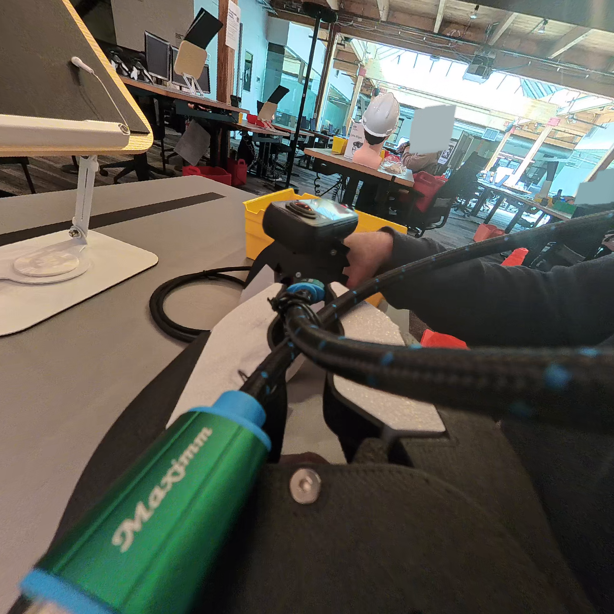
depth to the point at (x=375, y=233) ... 310 millimeters
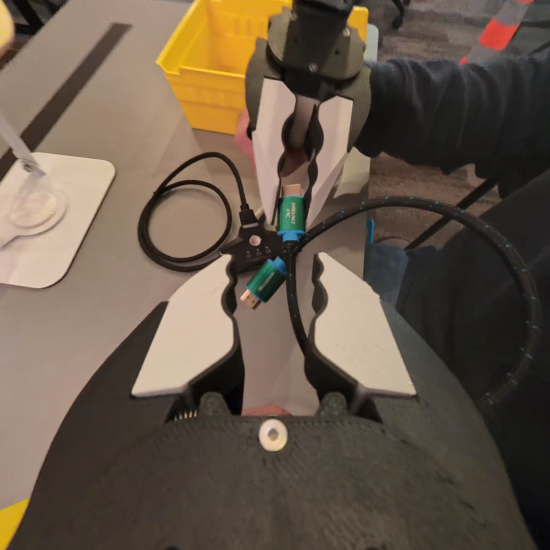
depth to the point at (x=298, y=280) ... 320 millimeters
